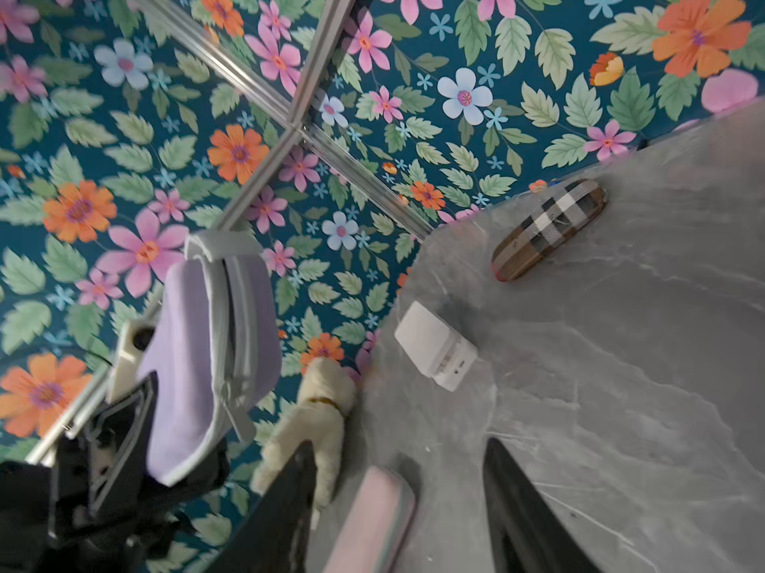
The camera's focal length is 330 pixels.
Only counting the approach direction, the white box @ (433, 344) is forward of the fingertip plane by 29.0 cm.
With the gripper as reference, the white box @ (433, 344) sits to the right.
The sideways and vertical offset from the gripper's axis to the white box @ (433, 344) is 5.6 cm to the right and 19.6 cm down.
